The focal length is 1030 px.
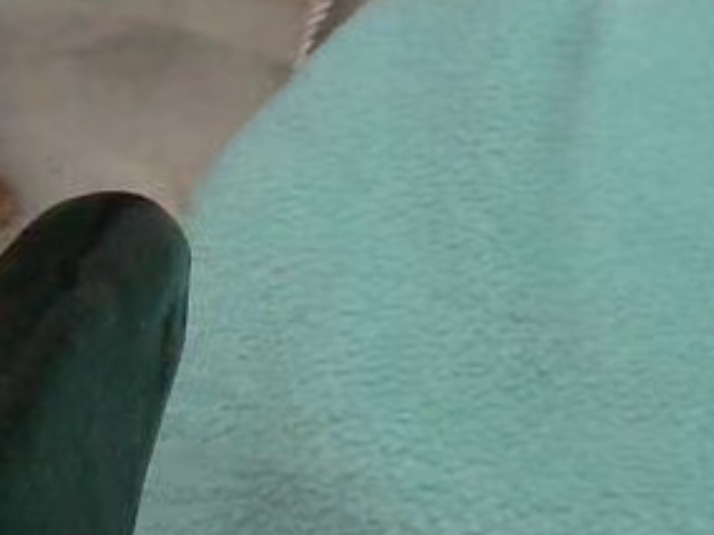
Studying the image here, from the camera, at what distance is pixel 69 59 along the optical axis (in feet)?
2.823

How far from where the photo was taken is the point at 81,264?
3.29 inches

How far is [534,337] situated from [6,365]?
11.7 centimetres

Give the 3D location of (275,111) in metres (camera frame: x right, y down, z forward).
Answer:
(-0.016, -0.031, 0.204)

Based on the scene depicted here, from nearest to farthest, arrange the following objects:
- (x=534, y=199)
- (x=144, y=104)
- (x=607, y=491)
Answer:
1. (x=607, y=491)
2. (x=534, y=199)
3. (x=144, y=104)

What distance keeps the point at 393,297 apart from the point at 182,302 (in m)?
0.072

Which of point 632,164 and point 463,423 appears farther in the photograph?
point 632,164

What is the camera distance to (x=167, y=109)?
83.3 cm

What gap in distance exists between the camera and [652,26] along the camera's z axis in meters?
0.237

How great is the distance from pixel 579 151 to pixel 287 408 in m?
0.081

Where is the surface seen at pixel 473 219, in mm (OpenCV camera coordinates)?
(22, -9, 188)

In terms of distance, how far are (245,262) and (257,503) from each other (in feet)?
0.134

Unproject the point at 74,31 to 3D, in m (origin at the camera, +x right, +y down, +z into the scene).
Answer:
(-0.235, -0.199, 0.876)

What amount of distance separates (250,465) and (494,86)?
91 millimetres

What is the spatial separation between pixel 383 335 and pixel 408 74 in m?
0.062

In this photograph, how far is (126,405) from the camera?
88 millimetres

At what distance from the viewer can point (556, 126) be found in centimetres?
20.6

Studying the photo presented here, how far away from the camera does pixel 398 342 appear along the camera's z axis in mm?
173

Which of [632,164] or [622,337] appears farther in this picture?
[632,164]

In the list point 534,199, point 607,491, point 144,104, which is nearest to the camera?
point 607,491

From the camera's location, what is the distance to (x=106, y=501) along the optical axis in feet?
0.277

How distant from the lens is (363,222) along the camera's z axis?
0.185 m

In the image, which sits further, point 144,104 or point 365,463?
point 144,104
